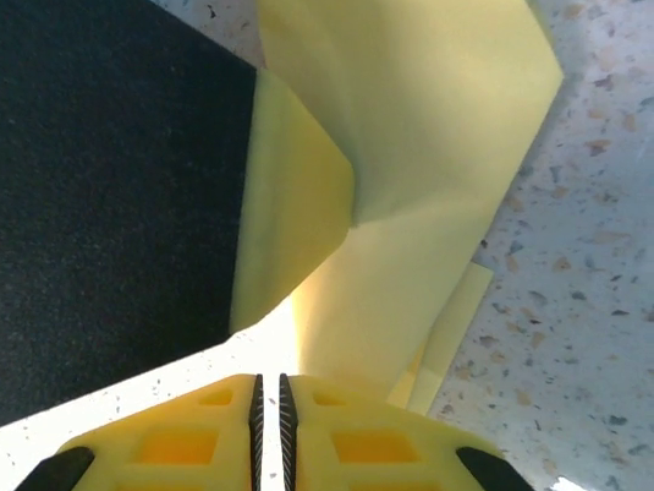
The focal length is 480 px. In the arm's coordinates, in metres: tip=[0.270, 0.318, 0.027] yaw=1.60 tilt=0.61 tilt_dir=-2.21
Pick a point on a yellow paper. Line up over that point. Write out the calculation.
Yellow paper: pixel (400, 28)
Where the gripper would land: (309, 365)
Error right in the image: about 0.020 m
Error up in the image: about 0.070 m
Image right, in the arm's axes = (cos(yaw), sin(yaw)) = (cos(1.60), sin(1.60)) = (-0.029, 1.000)
Image up, in the arm's axes = (-sin(yaw), cos(yaw)) = (-1.000, -0.029)
Move = error right * image right + error up * image up = 0.020 * (-0.029, 1.000) + 0.070 * (-1.000, -0.029) = (-0.071, 0.018) m
Target = tip + move = (0.270, 0.318) + (-0.071, 0.018) = (0.199, 0.336) m
Length of the move = sqrt((-0.071)^2 + 0.018^2) = 0.073 m
Lined up before moving (within 0.02 m)? 0.073 >= 0.02, so no
